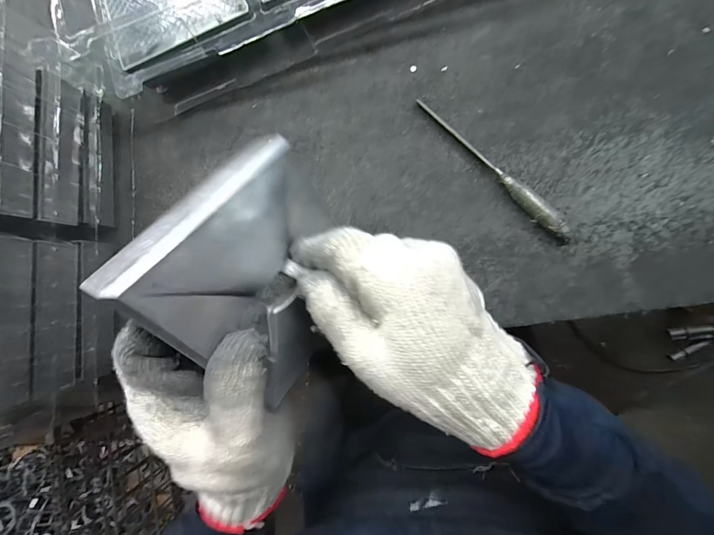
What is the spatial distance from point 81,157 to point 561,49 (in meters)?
0.454

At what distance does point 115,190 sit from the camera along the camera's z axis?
33.9cm

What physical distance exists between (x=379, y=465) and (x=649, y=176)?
0.343 meters

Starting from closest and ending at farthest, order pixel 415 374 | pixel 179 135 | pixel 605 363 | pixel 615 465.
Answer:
1. pixel 415 374
2. pixel 615 465
3. pixel 179 135
4. pixel 605 363

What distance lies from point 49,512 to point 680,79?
1.637 metres

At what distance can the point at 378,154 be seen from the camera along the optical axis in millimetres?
296

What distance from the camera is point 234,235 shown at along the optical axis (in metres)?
0.173

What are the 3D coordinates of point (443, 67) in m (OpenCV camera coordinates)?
(0.080, -0.186, 0.289)

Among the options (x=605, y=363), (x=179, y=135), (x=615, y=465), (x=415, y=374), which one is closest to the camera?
(x=415, y=374)

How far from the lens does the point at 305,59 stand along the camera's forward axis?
309mm

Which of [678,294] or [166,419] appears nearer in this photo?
[166,419]

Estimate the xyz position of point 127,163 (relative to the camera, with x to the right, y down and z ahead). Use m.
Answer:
(-0.248, -0.112, 0.338)

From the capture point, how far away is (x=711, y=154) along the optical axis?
254 millimetres

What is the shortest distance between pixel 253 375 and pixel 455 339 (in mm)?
108

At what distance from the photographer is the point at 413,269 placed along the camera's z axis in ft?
0.494

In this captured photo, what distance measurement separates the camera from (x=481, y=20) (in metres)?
0.285

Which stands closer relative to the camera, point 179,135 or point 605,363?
point 179,135

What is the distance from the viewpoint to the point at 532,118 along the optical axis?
27.7 centimetres

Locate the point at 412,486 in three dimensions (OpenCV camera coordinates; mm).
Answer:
(47, 189, 269)

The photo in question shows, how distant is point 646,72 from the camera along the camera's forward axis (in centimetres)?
26.3

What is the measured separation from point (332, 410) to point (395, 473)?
0.104 meters

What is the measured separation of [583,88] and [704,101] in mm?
92

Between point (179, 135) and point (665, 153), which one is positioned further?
point (179, 135)
